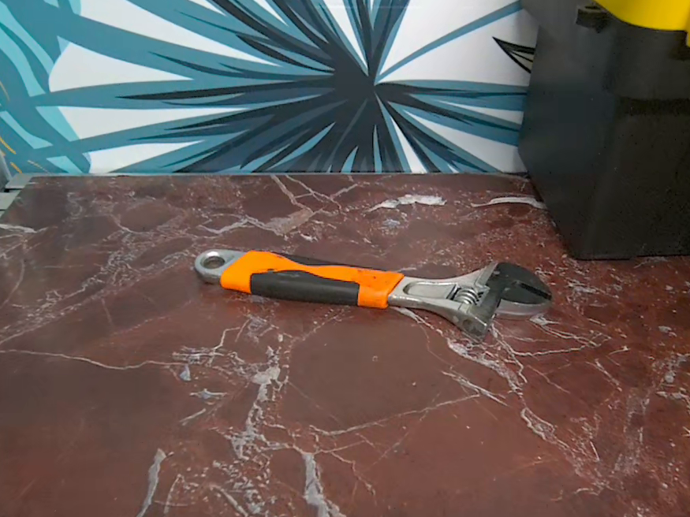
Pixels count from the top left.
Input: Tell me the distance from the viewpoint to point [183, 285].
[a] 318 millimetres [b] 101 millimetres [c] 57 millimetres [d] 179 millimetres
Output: a
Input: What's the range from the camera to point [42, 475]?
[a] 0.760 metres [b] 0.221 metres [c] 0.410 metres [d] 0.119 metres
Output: b
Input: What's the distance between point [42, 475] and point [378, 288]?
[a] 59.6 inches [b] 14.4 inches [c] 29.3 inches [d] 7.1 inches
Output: d
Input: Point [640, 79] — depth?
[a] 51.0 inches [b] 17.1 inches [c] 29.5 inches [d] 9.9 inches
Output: d
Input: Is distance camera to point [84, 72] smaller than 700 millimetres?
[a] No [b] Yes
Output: b
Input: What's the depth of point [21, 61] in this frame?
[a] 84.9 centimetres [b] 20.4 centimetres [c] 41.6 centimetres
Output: c
